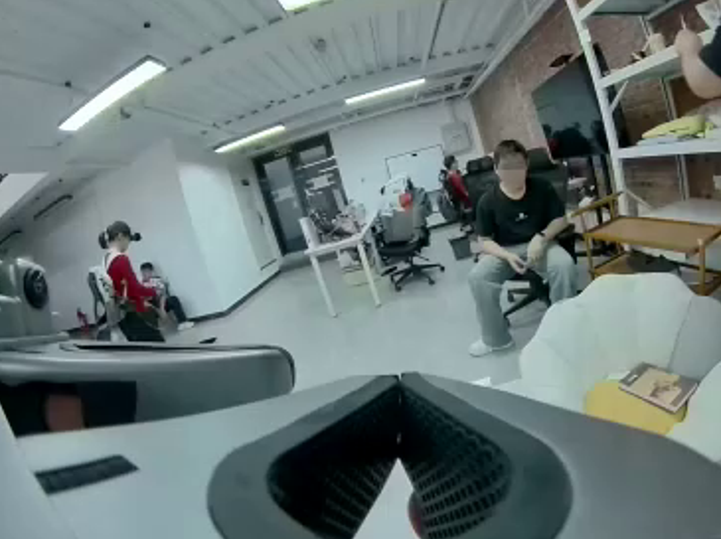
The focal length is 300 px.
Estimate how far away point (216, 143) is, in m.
4.377
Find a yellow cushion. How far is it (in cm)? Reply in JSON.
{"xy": [609, 403], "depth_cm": 82.4}
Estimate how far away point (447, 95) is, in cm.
501.2
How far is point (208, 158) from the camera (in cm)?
452.4
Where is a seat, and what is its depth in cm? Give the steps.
Position in the image: (401, 233)
Endpoints: (383, 257), (429, 242)
Size in pixels = sqrt((429 - 383)^2 + (257 - 242)^2) = 48 px
True size: about 55.3 cm
Depth = focal length * true size / size in pixels = 300 * 55.3 / 48 = 345.6 cm
